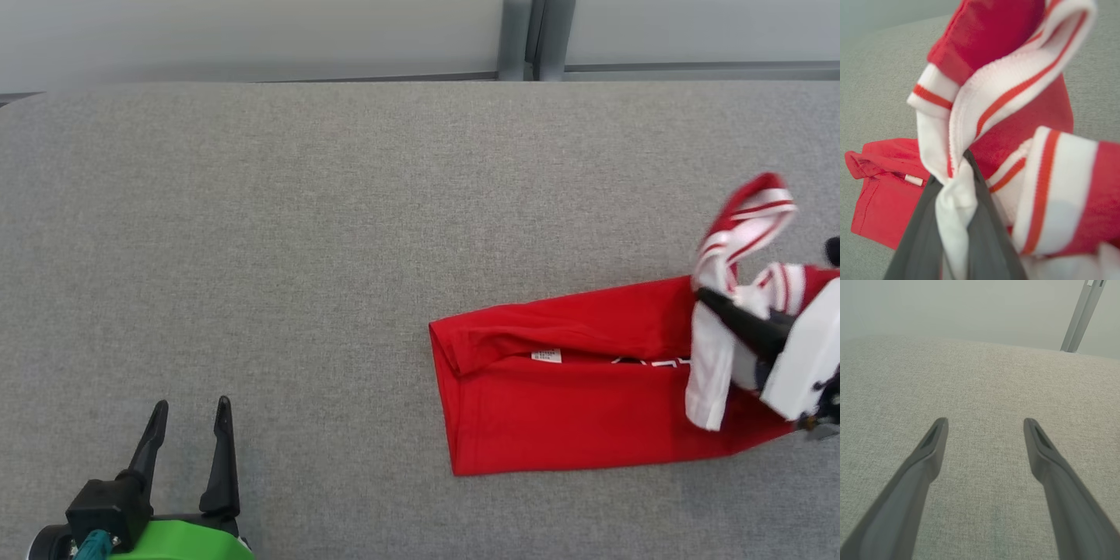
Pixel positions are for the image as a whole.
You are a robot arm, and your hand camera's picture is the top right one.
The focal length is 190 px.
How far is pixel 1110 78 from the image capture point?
21.9cm

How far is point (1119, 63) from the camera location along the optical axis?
0.223 m

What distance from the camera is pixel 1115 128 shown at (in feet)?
0.659

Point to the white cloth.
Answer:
[954, 201]

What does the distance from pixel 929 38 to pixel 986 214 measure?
0.340m

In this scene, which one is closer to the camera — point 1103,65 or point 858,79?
point 1103,65

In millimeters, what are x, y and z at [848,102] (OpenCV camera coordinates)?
(-252, -73, 331)

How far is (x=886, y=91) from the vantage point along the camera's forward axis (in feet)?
1.008

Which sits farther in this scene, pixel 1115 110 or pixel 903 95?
pixel 903 95

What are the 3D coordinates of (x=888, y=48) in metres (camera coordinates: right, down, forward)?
(-0.179, -0.182, 0.351)

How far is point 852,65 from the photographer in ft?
1.218

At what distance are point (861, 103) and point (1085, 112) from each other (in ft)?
1.113

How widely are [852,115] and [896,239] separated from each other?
0.760ft

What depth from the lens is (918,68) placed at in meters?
0.304

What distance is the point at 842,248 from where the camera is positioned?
9.41 inches

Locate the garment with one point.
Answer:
(882, 206)

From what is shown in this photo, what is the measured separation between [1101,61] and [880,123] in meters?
0.303

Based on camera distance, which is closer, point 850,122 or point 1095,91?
point 1095,91

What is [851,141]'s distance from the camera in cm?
29.2
